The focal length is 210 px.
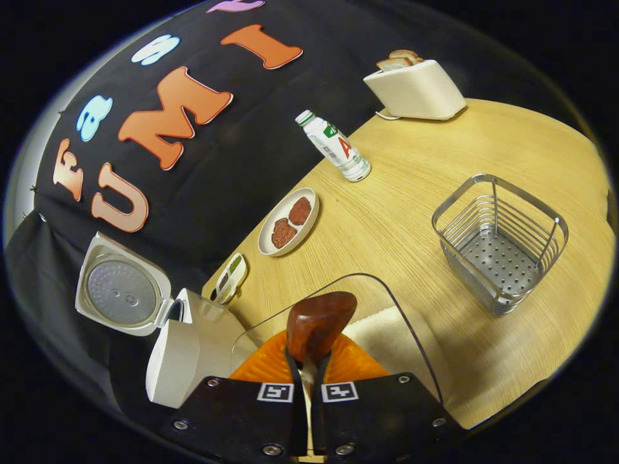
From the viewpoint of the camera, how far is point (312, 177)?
63.4 centimetres

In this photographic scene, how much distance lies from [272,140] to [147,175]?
501 mm

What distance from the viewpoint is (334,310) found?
90 millimetres

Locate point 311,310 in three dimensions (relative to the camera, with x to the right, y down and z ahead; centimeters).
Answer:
(0.1, 4.2, 9.1)

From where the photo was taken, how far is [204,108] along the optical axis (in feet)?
1.63

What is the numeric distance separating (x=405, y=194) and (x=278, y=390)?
0.33m

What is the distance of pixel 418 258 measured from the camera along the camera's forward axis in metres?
0.22

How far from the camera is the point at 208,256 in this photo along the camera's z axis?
88.8cm

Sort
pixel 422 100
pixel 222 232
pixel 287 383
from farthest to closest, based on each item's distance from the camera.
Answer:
pixel 222 232 > pixel 422 100 > pixel 287 383

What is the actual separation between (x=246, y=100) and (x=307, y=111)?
1.162 feet

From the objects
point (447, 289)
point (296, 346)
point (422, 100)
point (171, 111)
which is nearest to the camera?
point (296, 346)

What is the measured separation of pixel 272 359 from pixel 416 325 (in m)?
0.16

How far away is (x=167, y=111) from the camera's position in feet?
1.50

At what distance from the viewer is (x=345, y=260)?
31.6cm

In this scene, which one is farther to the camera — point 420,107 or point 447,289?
point 420,107

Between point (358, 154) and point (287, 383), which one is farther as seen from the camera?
point (358, 154)

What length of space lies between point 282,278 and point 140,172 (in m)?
0.71

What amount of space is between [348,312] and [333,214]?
0.34 meters

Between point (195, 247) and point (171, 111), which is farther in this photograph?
point (195, 247)

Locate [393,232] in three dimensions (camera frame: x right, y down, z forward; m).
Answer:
(0.120, 0.001, 0.279)

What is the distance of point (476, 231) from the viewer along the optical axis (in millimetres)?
171

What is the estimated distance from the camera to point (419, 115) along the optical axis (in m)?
0.35

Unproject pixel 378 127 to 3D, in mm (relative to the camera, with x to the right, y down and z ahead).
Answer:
(208, -357, 521)
